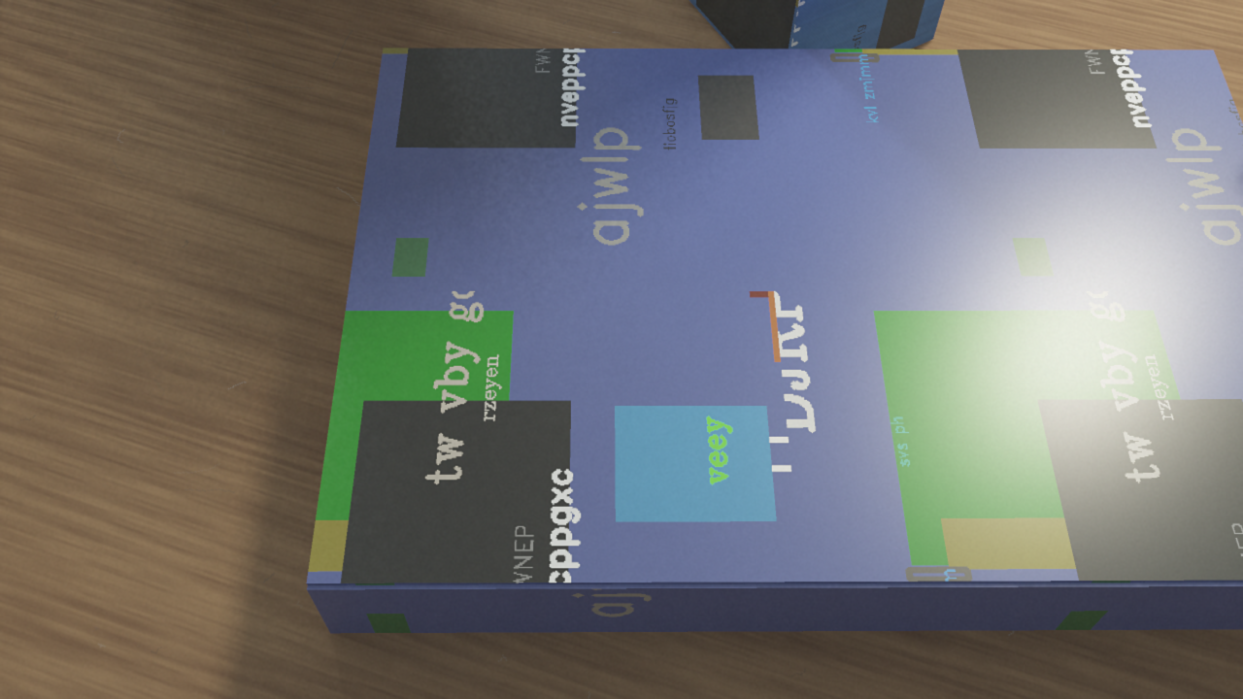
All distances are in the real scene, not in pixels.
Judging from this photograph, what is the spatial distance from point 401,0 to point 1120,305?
0.242 meters

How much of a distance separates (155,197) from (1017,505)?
0.250 metres

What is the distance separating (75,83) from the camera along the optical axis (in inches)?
14.73

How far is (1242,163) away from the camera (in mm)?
325

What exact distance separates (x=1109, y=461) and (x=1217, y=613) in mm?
41

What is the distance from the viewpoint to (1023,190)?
0.318 metres

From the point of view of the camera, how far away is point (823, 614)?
271 mm

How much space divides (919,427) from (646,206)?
0.091 metres

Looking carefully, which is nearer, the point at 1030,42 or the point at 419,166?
the point at 419,166

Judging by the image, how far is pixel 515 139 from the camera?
1.071 ft

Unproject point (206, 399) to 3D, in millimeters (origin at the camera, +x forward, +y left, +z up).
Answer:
(312, 107, -13)

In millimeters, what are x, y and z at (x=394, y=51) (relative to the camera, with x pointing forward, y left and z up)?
(345, 65, 85)

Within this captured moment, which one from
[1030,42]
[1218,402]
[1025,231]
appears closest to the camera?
[1218,402]

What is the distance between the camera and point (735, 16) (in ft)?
1.227

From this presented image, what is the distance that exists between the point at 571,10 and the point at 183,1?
12.7 centimetres

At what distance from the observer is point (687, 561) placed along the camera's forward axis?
0.260 m

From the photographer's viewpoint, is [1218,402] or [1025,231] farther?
[1025,231]

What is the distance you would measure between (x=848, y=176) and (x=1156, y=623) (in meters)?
0.133

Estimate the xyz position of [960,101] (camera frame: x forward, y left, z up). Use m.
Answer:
(0.336, -0.094, 0.069)

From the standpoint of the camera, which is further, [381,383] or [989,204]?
[989,204]

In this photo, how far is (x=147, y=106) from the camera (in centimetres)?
36.9

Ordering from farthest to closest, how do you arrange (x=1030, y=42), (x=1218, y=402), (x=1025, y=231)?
(x=1030, y=42) → (x=1025, y=231) → (x=1218, y=402)

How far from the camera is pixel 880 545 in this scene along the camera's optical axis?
0.861 feet
